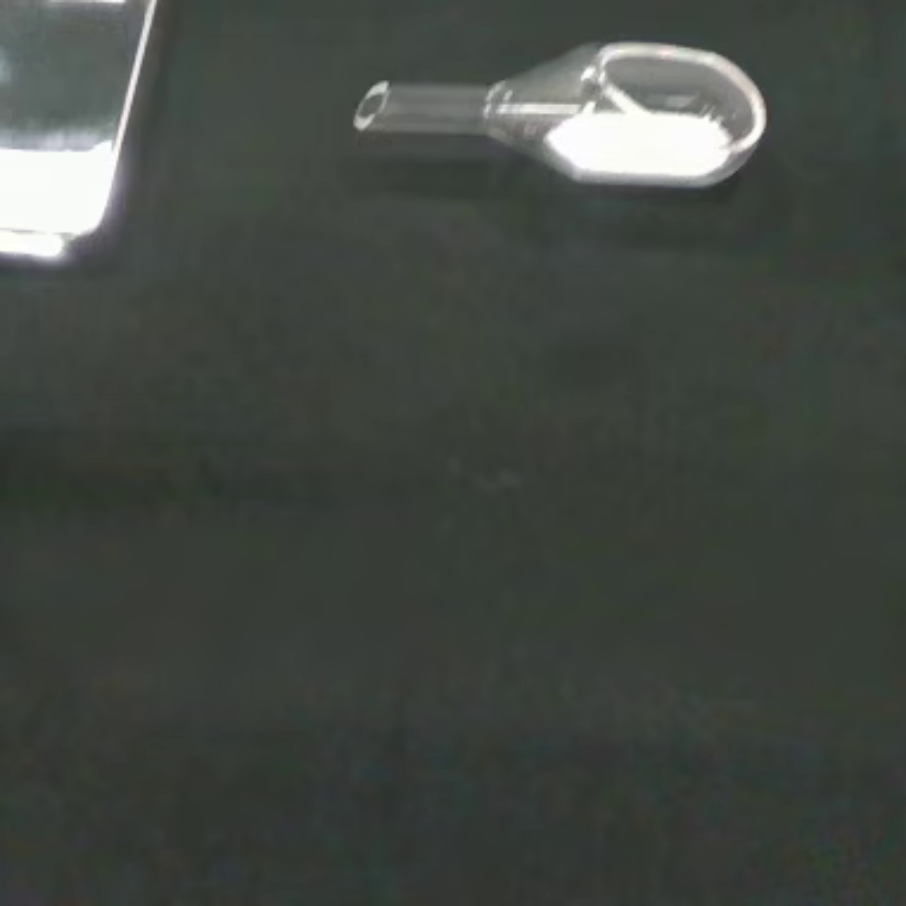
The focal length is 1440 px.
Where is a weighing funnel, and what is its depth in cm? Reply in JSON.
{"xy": [596, 124], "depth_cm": 37.8}
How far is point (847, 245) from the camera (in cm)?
37.6
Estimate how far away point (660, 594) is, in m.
0.325
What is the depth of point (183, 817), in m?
0.299
